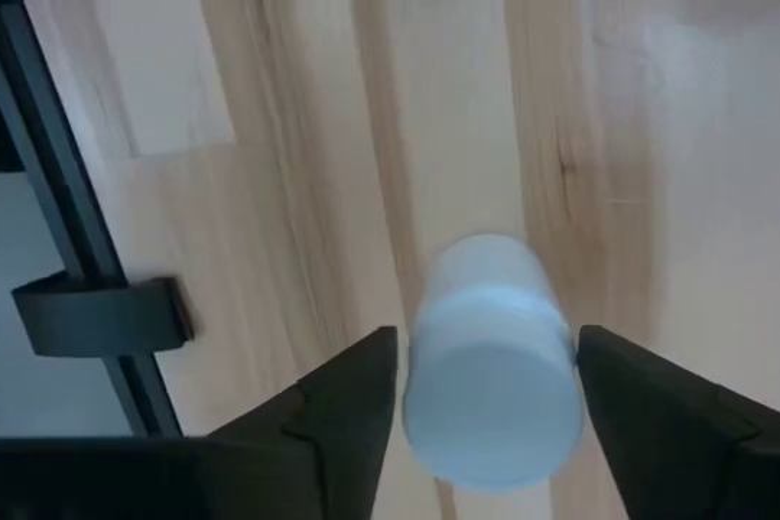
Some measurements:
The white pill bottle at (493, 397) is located 2 cm from the end effector's fingertips.
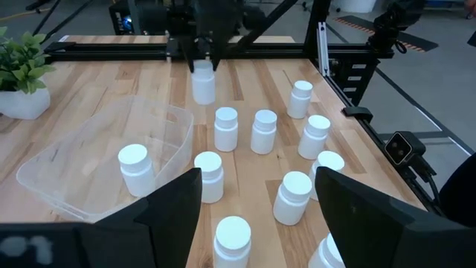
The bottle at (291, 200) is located 20 cm from the end effector's fingertips.
